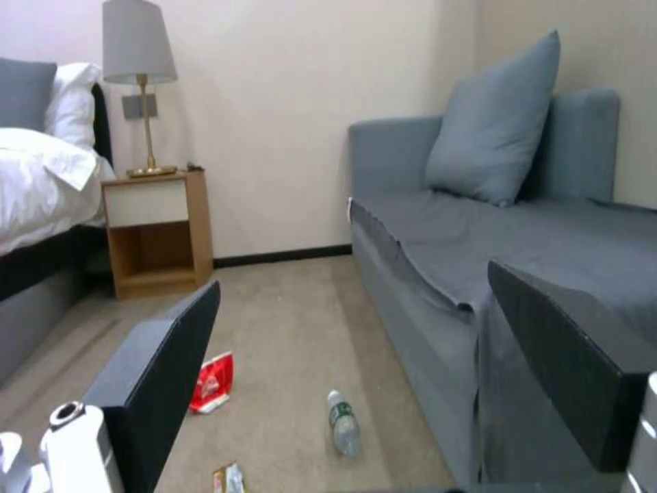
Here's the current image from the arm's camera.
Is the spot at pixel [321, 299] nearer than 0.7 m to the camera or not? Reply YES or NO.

NO

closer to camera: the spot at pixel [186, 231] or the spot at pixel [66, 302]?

Looks like the spot at pixel [66, 302].

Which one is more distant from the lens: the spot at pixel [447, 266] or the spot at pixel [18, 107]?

The spot at pixel [18, 107] is the farther one.

